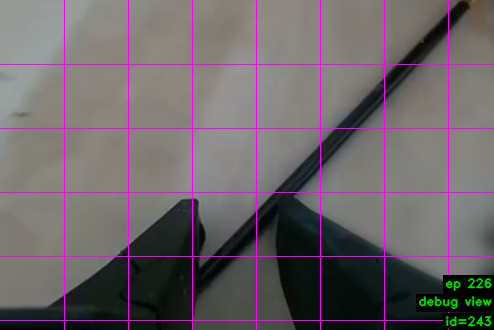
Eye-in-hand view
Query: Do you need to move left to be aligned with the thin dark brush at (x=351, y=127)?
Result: no
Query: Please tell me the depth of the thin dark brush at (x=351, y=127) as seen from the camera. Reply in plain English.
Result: Around 11.9 centimeters.
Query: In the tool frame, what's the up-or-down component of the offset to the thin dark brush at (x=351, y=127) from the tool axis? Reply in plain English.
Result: Jog 1.7 centimeters up.
